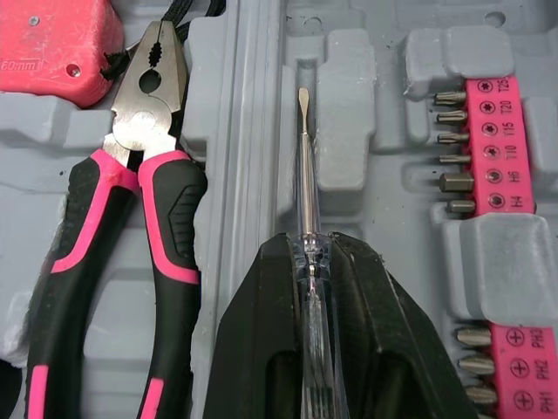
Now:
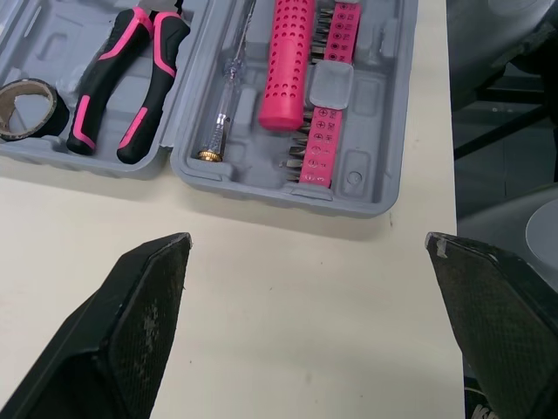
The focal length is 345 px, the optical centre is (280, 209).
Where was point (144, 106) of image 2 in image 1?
[155, 374]
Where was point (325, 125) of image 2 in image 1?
[529, 368]
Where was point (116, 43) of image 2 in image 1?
[78, 234]
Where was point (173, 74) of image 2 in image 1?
[195, 280]
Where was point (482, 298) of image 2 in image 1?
on the gripper
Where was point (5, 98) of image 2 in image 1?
out of view
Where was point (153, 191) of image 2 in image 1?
out of view
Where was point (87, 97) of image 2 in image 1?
[43, 368]
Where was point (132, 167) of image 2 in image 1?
out of view
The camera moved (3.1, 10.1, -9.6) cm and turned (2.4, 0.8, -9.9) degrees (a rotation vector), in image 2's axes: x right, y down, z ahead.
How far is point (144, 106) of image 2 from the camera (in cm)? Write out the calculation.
Match in image 1: (155, 374)
Lens distortion: small
Corrected for the turn = (155, 374) rotated by (-2.4, -0.8, 9.9) degrees = (118, 368)
Shift in y = 368 − 106 = 262 px
Pixels from centre = 368 − 209 = 159 px
Depth = (focal length × move down − pixels from centre × move ahead) ÷ shift = (345 × 10.1 − 159 × (-9.6)) ÷ 262 = (3484.5 − (-1526.4)) ÷ 262 = 5010.9 ÷ 262 = 19.1 cm
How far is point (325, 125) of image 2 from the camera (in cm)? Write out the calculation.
Match in image 1: (529, 368)
Lens distortion: small
Corrected for the turn = (529, 368) rotated by (-2.4, -0.8, 9.9) degrees = (495, 425)
Shift in y = 425 − 125 = 300 px
Pixels from centre = 425 − 209 = 216 px
Depth = (focal length × move down − pixels from centre × move ahead) ÷ shift = (345 × 10.1 − 216 × (-9.6)) ÷ 300 = (3484.5 − (-2073.6)) ÷ 300 = 5558.1 ÷ 300 = 18.5 cm
